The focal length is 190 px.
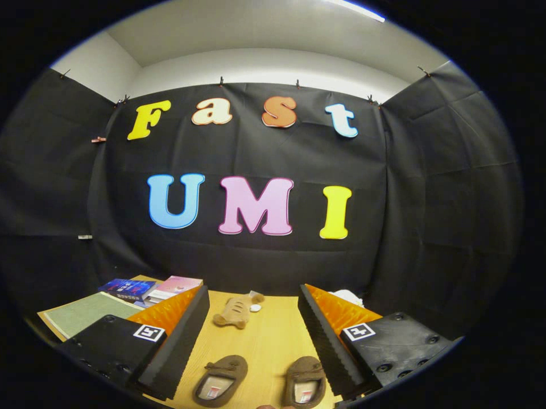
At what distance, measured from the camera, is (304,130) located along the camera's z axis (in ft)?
3.19

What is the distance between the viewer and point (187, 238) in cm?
86.4

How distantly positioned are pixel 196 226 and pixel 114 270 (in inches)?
28.78

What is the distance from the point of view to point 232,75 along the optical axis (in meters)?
1.03

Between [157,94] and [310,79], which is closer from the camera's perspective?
[157,94]

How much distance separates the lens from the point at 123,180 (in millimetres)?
851

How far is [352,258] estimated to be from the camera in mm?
950

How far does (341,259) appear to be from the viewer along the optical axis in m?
0.94

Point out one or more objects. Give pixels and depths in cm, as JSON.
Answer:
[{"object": "wood table", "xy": [264, 341], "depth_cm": 42.2}]

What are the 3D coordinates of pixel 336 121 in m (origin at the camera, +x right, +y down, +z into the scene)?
(0.403, -0.587, 0.998)

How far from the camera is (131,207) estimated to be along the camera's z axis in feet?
2.79

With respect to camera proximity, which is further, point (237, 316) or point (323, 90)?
point (323, 90)

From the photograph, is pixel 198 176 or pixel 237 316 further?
pixel 198 176

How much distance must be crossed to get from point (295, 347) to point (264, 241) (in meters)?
0.59

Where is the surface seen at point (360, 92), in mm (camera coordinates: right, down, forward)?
(696, -984, 1062)

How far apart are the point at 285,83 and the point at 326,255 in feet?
4.23

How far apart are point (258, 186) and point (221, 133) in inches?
15.81

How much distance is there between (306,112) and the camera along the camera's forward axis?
98.8 cm
